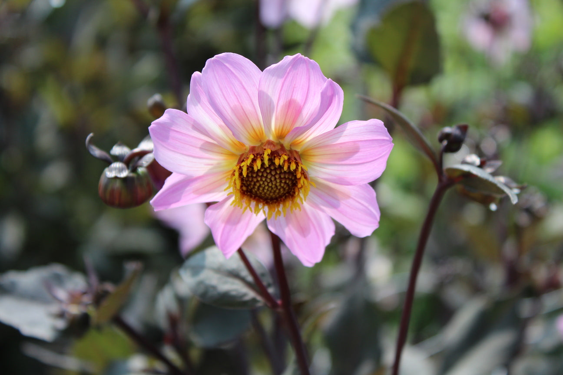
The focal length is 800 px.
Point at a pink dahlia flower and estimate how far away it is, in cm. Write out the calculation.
Location: (270, 154)
Opposite edges: (160, 117), (375, 193)
Span in pixels = √((375 - 160)² + (193 - 117)²) = 228 px
True span ≈ 7.8 cm
Depth = focal length · true span / span in pixels = 800 · 7.8 / 228 = 27.4 cm
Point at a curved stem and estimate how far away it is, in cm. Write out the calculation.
Location: (259, 282)
Opposite edges: (239, 249), (276, 309)
Span in pixels = √((276 - 239)² + (309 - 249)²) = 70 px
True span ≈ 2.6 cm
Depth = focal length · true span / span in pixels = 800 · 2.6 / 70 = 29.7 cm
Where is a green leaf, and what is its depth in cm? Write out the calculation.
Location: (224, 280)
Opposite edges: (182, 268), (273, 293)
Span in pixels = √((273 - 182)² + (293 - 268)²) = 94 px
True span ≈ 3.6 cm
Depth = focal length · true span / span in pixels = 800 · 3.6 / 94 = 30.6 cm
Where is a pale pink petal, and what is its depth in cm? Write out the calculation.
Location: (349, 152)
Opposite edges: (305, 164), (392, 142)
Span in pixels = √((392 - 305)² + (164 - 142)²) = 90 px
True span ≈ 3.0 cm
Depth = focal length · true span / span in pixels = 800 · 3.0 / 90 = 26.7 cm
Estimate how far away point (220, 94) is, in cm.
26.4
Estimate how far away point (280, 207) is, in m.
0.293
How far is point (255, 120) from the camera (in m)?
0.275
